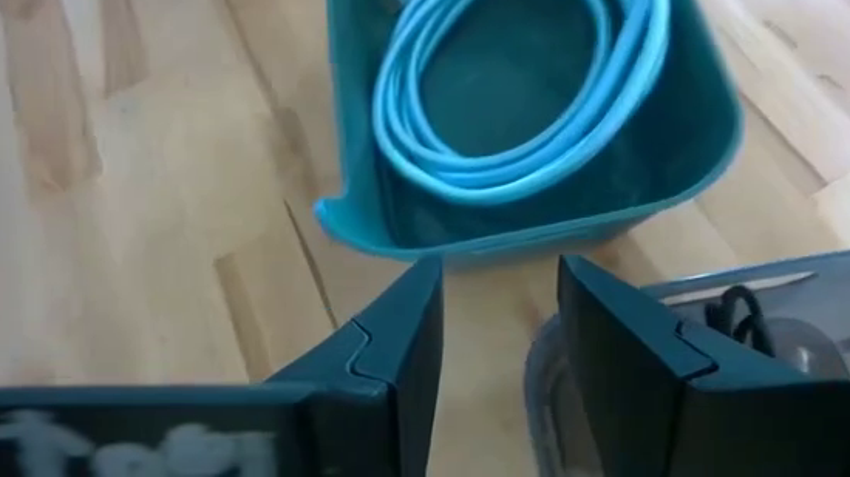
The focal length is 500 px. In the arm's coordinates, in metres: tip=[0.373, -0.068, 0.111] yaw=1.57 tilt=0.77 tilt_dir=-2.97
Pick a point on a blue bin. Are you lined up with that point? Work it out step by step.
Blue bin: pixel (506, 70)
Where the gripper would land if lowered vertically: (532, 344)
Gap right in the picture ≈ -0.006 m
Gap up in the picture ≈ 0.139 m
Picture right, in the arm's axes = (cos(yaw), sin(yaw)) = (cos(1.57), sin(1.57)) = (0.001, 1.000)
Picture up, in the arm's axes = (-sin(yaw), cos(yaw)) = (-1.000, 0.001)
Move = gap right × picture right + gap up × picture up = -0.006 × (0.001, 1.000) + 0.139 × (-1.000, 0.001) = (-0.139, -0.006) m
New position = tip + move = (0.373, -0.068) + (-0.139, -0.006) = (0.234, -0.074) m
Length of the move = √((-0.139)² + (-0.006)²) = 0.139 m
Lined up (within 0.02 m)? 0.139 ≥ 0.02, so no
